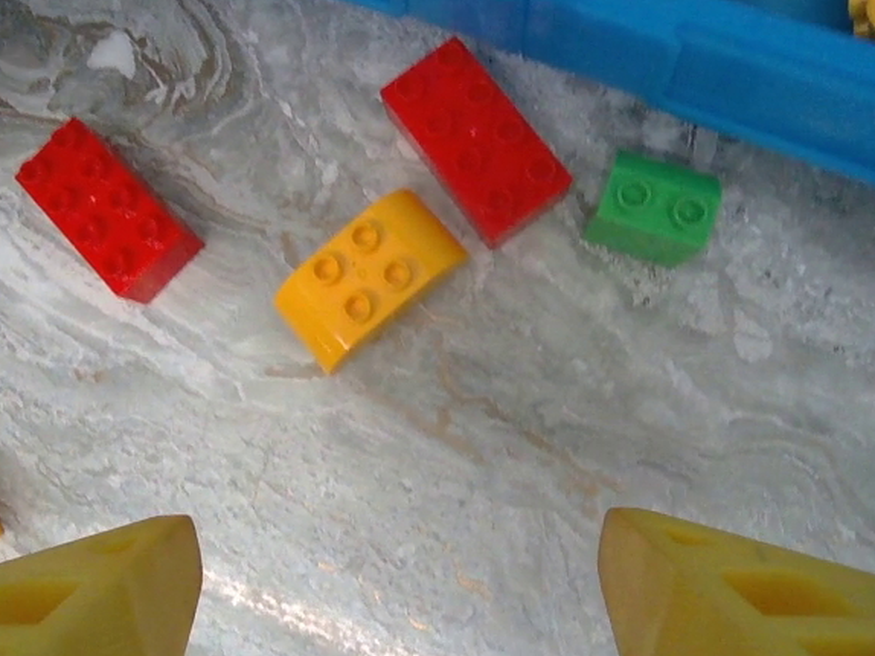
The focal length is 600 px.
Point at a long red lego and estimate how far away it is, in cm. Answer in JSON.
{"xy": [474, 139], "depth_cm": 19.1}
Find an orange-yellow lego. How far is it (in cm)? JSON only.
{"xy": [380, 263], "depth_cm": 18.9}
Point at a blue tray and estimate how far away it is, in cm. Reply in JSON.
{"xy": [762, 64], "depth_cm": 14.7}
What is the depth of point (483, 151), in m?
0.190
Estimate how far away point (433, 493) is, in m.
0.197
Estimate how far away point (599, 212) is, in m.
0.173
